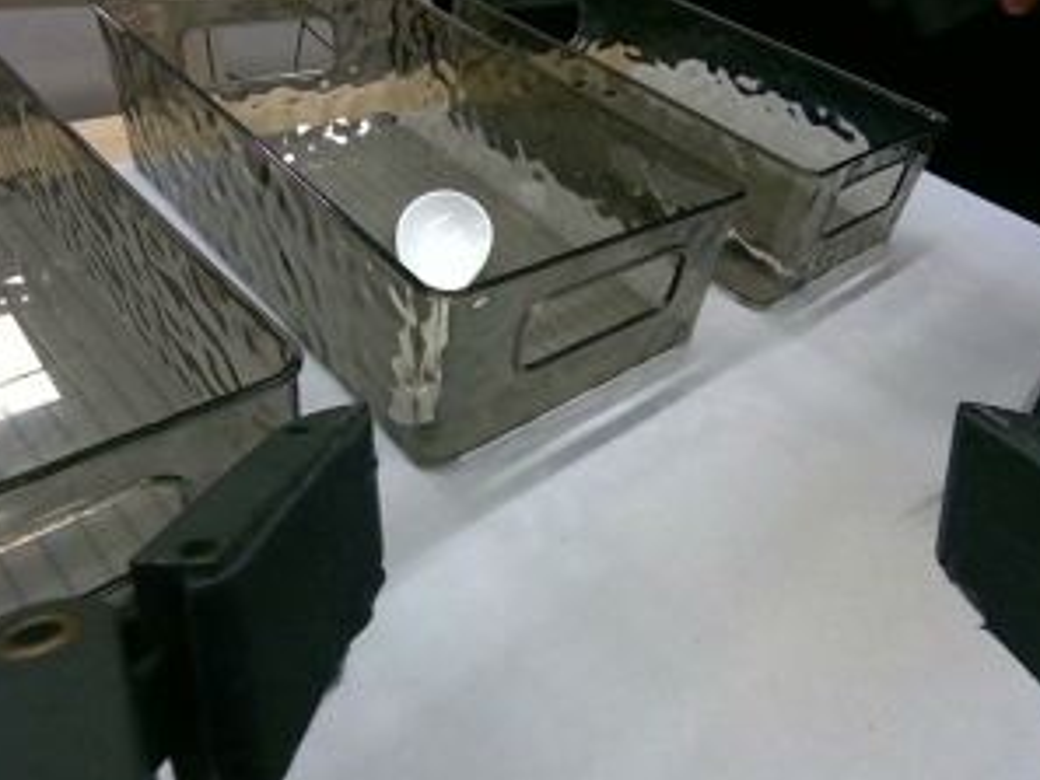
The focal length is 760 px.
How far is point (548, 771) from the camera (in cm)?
19.8
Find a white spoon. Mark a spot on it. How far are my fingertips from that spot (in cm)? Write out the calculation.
Where the fingertips would meet: at (666, 441), depth ~ 11.4 cm
White spoon: at (442, 236), depth ~ 34.2 cm
Forward = object depth - fingertip depth = 34.2 - 11.4 = 22.8 cm
Right of the fingertips ~ -8.1 cm
Down from the fingertips ~ -7.8 cm
Total distance = sqrt(forward**2 + right**2 + down**2) = sqrt(22.8**2 + (-8.1)**2 + (-7.8)**2) = 25.4 cm
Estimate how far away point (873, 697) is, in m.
0.232
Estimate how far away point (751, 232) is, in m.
0.367
